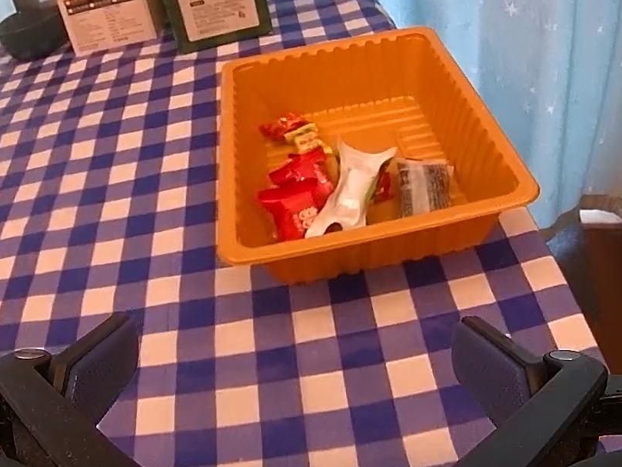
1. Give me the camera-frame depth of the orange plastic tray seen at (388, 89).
About 579 mm
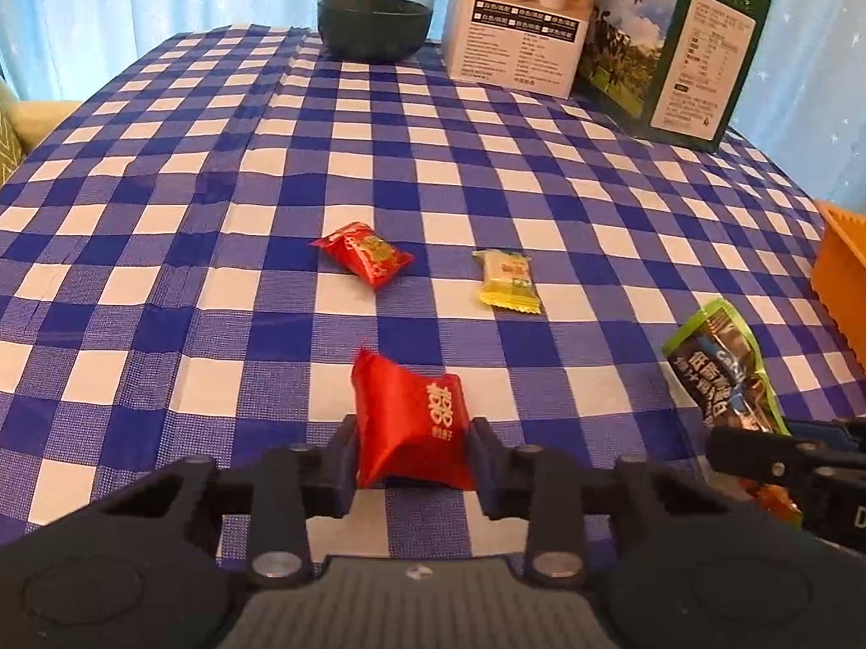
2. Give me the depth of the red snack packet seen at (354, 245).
About 226 mm
